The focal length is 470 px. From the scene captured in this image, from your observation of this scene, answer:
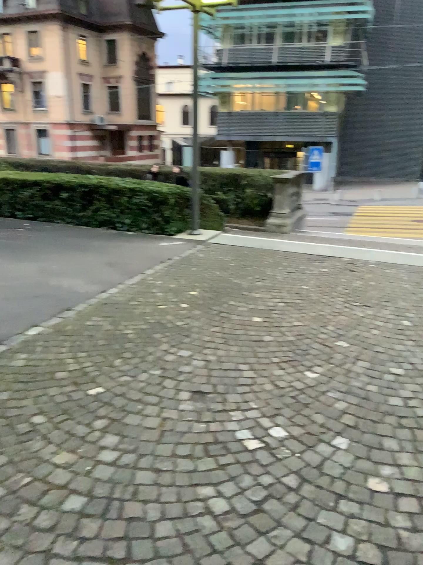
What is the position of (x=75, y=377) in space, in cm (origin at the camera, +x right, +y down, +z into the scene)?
(-87, 65, 301)

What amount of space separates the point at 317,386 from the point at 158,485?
1.31 m

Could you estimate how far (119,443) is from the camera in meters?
2.37

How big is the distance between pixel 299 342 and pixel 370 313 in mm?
1002

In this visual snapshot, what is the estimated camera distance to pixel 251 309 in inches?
170

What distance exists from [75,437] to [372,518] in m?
1.46

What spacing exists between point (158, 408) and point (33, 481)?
31.2 inches

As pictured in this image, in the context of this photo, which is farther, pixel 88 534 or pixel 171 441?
pixel 171 441

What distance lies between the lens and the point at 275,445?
2398mm

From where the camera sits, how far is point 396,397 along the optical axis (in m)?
2.91

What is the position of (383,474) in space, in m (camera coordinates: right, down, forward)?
(0.82, 0.94, 2.21)

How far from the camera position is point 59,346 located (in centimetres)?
344

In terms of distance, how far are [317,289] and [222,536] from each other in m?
3.38

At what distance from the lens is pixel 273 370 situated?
126 inches

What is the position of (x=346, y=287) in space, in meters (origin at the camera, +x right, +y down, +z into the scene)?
(1.44, 0.11, 4.99)

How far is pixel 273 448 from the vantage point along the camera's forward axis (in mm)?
2381

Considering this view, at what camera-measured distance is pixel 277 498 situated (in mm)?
2039

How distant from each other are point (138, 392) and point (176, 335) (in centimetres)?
91

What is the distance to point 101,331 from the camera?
3.73 meters
